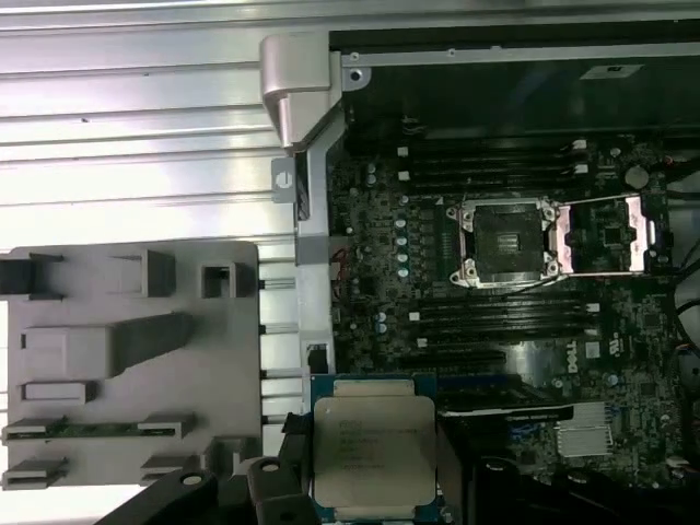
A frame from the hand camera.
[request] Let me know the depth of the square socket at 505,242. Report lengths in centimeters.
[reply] 36.7 cm
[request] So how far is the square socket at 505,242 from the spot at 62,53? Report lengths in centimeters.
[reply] 43.0 cm
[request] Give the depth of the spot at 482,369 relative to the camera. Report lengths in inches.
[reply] 14.4 in
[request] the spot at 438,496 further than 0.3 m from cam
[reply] nope
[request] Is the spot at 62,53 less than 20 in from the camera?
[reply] yep
